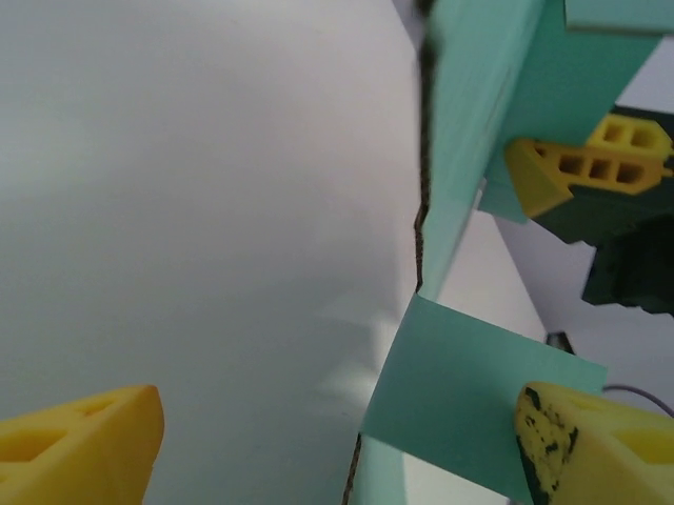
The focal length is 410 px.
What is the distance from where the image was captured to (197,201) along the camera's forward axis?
21.8 centimetres

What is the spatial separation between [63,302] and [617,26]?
213mm

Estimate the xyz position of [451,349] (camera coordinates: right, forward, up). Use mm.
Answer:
(32, 111, -26)

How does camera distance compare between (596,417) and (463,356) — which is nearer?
(596,417)

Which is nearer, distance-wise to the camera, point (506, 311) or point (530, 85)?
point (530, 85)

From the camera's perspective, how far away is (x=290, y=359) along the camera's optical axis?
8.95 inches

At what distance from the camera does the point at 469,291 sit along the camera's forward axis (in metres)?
0.466

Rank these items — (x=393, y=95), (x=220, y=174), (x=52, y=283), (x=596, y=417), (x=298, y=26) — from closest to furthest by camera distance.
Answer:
(x=596, y=417), (x=52, y=283), (x=220, y=174), (x=298, y=26), (x=393, y=95)

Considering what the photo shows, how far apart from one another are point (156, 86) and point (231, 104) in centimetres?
5.3

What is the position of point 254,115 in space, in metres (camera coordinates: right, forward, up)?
(-0.054, 0.283, 0.094)

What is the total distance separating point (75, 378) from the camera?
0.481 ft

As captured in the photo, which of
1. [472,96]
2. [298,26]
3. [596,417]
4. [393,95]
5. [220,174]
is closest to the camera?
[596,417]

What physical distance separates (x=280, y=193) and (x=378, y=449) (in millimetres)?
175

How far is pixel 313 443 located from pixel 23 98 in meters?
0.208

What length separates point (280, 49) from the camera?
0.341m

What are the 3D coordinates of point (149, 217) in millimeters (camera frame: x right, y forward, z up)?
(-86, 193, 17)

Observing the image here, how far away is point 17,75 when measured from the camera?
17.0 cm

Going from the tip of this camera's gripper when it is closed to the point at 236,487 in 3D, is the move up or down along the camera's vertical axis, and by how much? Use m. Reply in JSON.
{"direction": "down", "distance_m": 0.067}

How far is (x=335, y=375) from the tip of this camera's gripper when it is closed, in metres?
0.162

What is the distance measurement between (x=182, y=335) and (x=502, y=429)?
0.137 m

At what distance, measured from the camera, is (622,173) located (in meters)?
0.195

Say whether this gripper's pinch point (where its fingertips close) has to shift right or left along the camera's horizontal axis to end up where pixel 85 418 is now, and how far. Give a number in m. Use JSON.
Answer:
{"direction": "left", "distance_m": 0.047}

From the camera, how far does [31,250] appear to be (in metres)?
0.150

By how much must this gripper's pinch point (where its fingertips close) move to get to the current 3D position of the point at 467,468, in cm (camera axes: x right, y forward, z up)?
(3.0, 0.4, -1.7)

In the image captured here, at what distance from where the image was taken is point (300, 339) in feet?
0.785

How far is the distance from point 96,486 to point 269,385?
0.466 feet

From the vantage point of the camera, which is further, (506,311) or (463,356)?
(506,311)
